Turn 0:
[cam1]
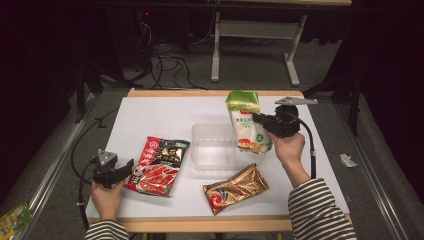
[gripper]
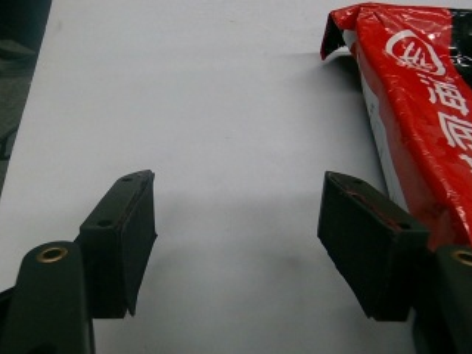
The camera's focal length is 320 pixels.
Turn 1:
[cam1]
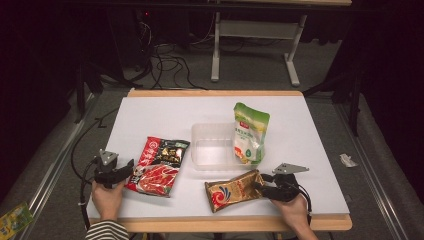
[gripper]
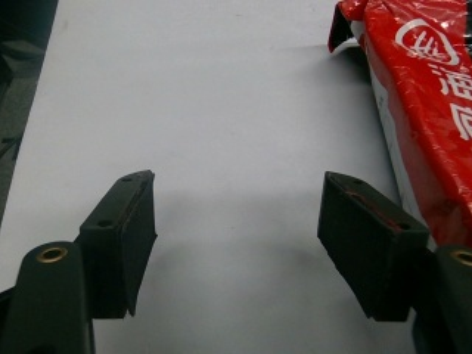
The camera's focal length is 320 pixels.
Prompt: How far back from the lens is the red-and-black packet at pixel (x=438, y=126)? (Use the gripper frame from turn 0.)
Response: Its depth is about 11.6 cm.

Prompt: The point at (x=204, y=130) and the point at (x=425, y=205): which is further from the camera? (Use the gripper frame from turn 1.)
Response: The point at (x=204, y=130), it's more distant.

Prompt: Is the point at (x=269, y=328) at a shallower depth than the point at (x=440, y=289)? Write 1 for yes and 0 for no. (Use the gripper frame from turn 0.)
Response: 0

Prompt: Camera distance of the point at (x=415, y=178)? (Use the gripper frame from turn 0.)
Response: Somewhere near 10.6 cm.

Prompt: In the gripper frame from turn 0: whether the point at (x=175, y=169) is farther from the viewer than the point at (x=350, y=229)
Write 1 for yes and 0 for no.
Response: 1

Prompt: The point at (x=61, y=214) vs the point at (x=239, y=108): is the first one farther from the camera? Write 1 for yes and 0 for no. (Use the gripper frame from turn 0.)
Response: 0

